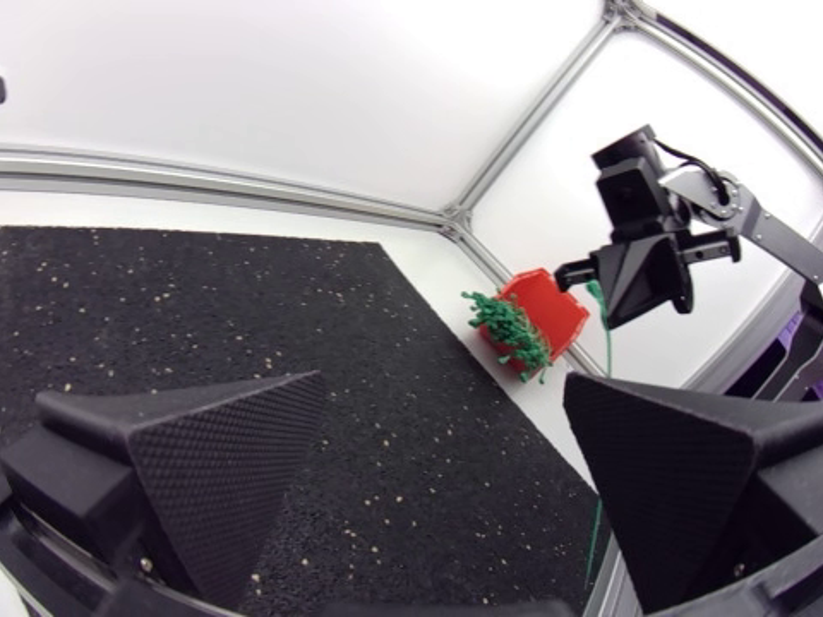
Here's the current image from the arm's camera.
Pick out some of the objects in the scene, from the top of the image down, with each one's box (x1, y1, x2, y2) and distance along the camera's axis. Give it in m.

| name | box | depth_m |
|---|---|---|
| red plastic bin | [480, 269, 590, 374] | 0.764 |
| green plastic cord | [461, 291, 550, 384] | 0.536 |

